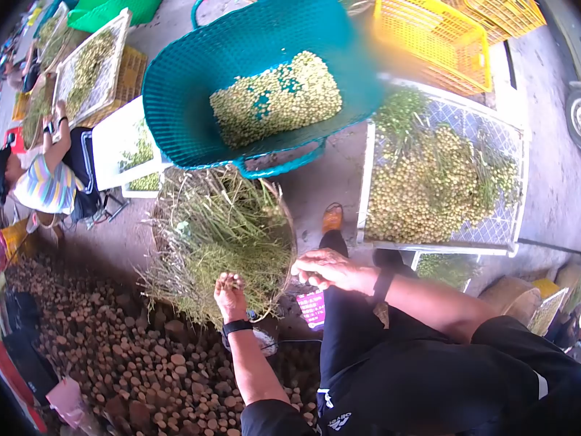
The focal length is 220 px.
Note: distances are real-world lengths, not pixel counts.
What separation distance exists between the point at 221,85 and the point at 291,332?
1.32 meters

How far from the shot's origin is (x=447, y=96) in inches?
22.49

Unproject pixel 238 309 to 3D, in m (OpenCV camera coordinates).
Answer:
(-0.121, 0.213, 0.479)

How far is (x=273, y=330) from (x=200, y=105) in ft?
3.60

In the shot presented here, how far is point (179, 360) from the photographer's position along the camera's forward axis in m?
0.91

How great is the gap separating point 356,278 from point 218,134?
90.1cm

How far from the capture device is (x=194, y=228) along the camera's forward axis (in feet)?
2.17

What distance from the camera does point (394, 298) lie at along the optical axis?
32.4cm

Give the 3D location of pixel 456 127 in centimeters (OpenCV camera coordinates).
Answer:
(59.9, -32.6, 59.2)

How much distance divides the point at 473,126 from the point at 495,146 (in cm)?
13.6

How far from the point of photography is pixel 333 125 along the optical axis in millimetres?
859

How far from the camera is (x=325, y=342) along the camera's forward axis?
0.50m

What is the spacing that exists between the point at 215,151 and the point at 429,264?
44.33 inches

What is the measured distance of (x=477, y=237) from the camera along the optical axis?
678mm

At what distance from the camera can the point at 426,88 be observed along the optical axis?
57.1cm

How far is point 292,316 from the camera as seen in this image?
3.910 feet

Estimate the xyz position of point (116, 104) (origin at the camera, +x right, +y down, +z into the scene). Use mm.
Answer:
(-952, -609, 819)
